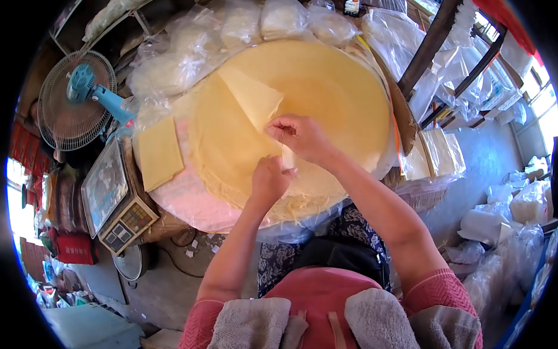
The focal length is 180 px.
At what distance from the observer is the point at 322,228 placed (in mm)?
523

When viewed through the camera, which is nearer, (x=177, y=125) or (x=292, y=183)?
(x=292, y=183)

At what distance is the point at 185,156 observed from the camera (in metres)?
0.456

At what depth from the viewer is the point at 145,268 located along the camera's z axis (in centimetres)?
73.5

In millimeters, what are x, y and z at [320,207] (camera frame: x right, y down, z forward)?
(98, 79, 425)

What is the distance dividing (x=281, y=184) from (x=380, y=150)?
0.947ft

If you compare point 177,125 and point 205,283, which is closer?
point 205,283

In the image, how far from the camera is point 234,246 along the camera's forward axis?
0.979ft

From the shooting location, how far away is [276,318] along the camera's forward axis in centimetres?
17.4

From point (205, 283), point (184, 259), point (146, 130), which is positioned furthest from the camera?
point (184, 259)

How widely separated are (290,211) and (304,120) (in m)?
0.223

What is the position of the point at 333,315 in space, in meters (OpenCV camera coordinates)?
(0.077, 0.208, 0.204)

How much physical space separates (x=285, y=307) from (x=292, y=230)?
0.254 metres

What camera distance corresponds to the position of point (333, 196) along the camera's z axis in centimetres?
41.9

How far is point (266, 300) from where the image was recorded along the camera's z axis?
215 mm

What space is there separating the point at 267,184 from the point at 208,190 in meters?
0.179

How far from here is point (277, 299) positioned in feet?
0.706

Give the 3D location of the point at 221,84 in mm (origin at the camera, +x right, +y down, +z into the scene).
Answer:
(-179, -278, 500)

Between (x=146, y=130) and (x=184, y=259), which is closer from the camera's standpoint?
(x=146, y=130)

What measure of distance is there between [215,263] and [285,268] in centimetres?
22.0

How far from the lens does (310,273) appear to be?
0.336m

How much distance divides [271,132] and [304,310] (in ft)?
0.990

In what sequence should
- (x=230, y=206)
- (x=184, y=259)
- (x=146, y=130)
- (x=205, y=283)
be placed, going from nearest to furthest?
(x=205, y=283) < (x=230, y=206) < (x=146, y=130) < (x=184, y=259)
